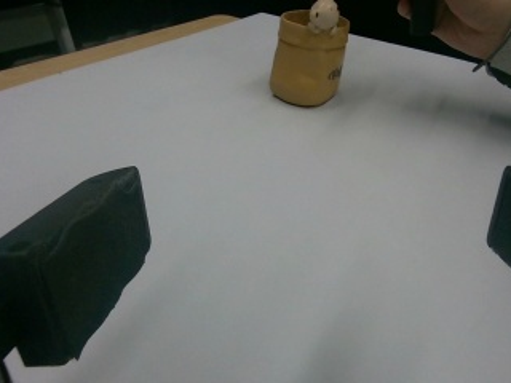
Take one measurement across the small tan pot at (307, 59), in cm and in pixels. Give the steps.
Real size ≈ 7.0 cm
Edges: (274, 53), (342, 64)
Size in pixels = sqrt((342 - 274)^2 + (64 - 53)^2) = 69 px
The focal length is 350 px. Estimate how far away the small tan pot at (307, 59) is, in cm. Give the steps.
Distance from the camera = focal length * real size / size in pixels = 350 * 7.0 / 69 = 35.5 cm
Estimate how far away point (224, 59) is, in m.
0.46
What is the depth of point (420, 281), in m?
0.21
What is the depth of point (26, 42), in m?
1.41
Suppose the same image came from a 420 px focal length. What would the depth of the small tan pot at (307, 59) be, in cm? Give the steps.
Distance from the camera = focal length * real size / size in pixels = 420 * 7.0 / 69 = 42.6 cm
